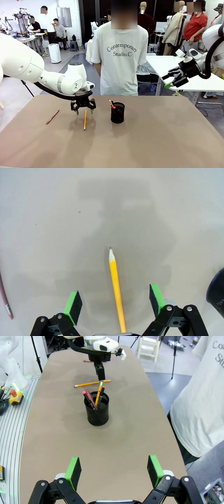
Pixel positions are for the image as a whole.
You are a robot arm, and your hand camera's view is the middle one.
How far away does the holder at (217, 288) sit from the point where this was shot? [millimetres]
Approximately 154 millimetres.
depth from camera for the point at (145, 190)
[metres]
Somewhere near 0.127 metres.
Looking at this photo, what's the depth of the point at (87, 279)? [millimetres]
Its depth is about 159 millimetres.
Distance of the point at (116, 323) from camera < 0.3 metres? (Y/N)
Y
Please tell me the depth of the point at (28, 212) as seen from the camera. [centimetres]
Roughly 12.8 centimetres.
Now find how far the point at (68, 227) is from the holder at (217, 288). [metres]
roughly 0.240 metres
